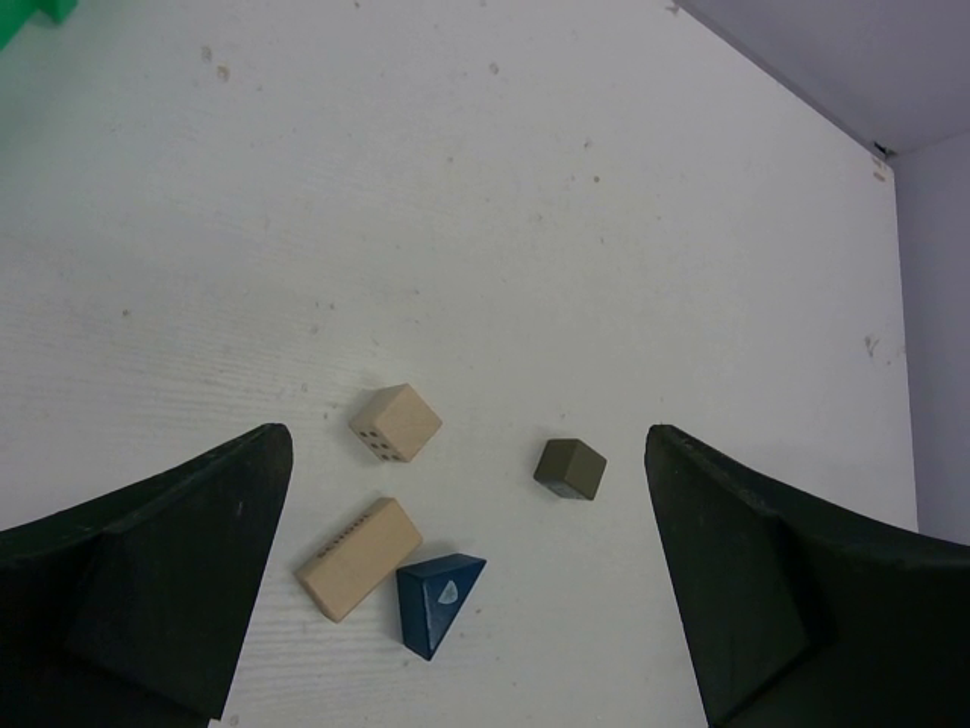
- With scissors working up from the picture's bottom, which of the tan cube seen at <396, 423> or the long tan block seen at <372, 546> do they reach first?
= the long tan block
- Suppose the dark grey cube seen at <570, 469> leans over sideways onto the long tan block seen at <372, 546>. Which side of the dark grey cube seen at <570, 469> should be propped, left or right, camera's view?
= left
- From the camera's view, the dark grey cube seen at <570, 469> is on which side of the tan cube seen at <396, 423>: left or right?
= right
